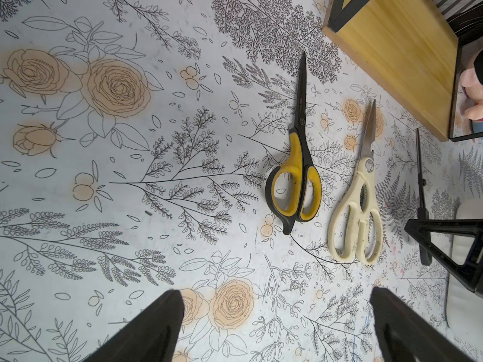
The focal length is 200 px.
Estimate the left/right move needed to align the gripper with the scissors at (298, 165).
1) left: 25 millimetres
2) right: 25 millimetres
2)
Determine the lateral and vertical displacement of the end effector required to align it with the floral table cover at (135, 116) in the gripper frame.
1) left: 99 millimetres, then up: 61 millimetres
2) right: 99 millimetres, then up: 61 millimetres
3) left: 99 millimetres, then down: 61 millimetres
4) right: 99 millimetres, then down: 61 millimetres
1)
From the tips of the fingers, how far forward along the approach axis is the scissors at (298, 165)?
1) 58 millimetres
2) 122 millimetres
2)
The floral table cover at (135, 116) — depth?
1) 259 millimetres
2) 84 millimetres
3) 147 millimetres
3)
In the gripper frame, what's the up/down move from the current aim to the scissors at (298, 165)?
Up: 12 millimetres
